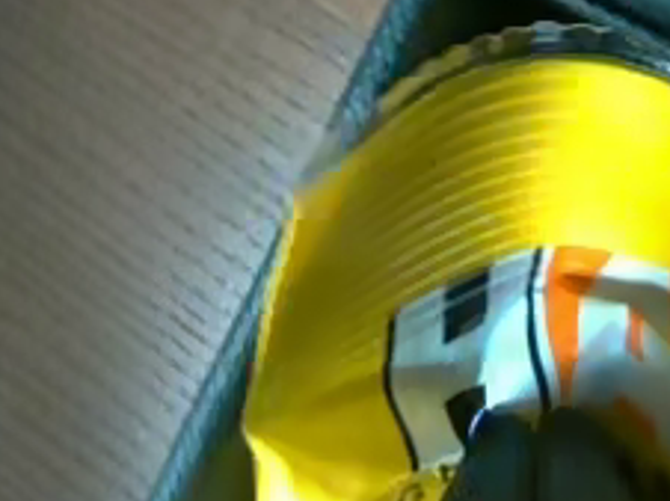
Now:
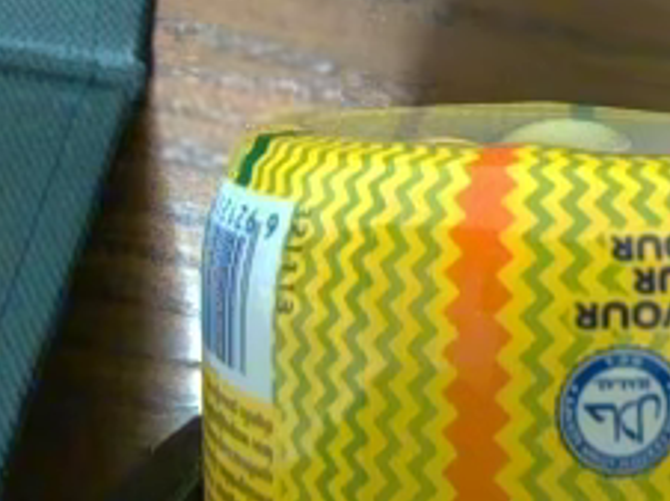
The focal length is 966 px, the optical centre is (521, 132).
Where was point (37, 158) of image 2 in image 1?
out of view
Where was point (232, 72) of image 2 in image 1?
out of view
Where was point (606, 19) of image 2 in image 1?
out of view
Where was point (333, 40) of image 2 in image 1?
out of view
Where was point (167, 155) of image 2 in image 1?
out of view
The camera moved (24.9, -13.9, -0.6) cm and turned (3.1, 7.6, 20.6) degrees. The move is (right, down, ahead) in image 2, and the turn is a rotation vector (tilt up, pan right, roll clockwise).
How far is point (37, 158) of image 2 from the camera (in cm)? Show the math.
Same point in image 1: out of view, so can't triangulate
Depth by eye ≈ 10.6 cm
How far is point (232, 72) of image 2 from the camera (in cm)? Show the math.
Same point in image 1: out of view, so can't triangulate
Depth by eye ≈ 11.3 cm
